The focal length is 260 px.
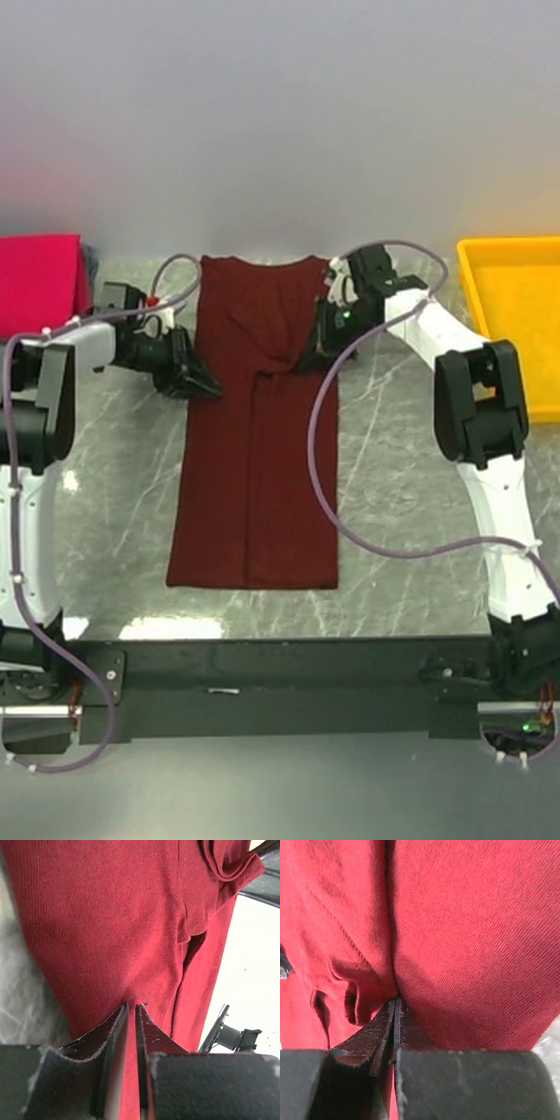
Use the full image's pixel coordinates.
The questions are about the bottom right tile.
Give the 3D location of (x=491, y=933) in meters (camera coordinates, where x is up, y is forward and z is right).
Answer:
(0.016, 0.090, 0.025)

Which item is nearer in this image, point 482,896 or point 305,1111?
point 305,1111

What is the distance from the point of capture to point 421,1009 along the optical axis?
0.410 ft

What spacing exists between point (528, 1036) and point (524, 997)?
0.061 feet

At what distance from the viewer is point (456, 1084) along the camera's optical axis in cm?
3.2

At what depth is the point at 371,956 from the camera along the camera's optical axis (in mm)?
125

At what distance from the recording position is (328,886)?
0.412 feet

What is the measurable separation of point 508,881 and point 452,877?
0.068 feet

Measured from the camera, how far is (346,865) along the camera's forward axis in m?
0.12

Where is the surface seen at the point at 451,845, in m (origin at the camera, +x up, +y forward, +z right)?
(0.047, 0.089, 0.011)

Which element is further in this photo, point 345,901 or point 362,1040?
point 345,901

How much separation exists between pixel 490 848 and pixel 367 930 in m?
0.06

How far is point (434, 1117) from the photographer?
2.9 cm

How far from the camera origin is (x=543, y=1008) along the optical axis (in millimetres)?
92

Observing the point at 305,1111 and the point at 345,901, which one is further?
the point at 345,901

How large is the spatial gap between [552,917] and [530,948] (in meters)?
0.01

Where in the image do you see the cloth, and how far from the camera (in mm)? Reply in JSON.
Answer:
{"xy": [485, 916], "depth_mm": 90}

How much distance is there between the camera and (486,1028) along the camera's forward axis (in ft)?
0.35
